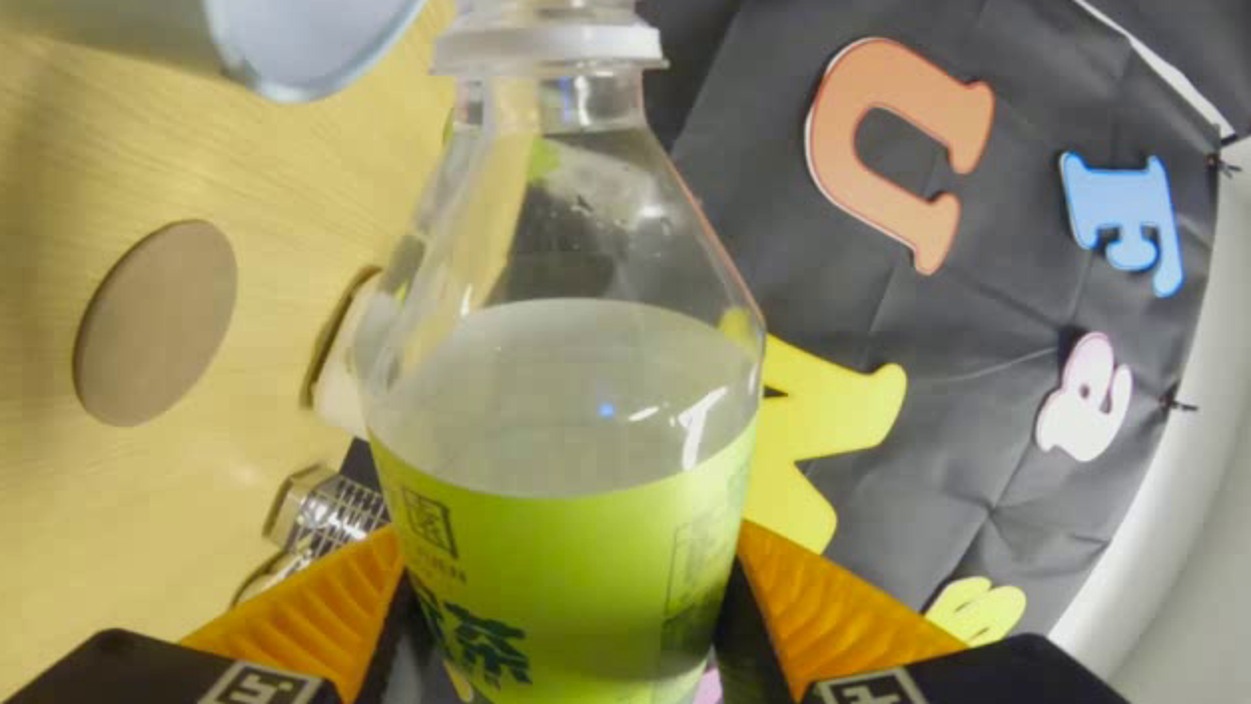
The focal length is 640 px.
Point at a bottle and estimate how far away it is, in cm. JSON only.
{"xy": [559, 338], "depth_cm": 8.5}
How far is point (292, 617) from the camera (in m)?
0.089
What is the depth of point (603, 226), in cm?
8.9
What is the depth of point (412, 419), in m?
0.086
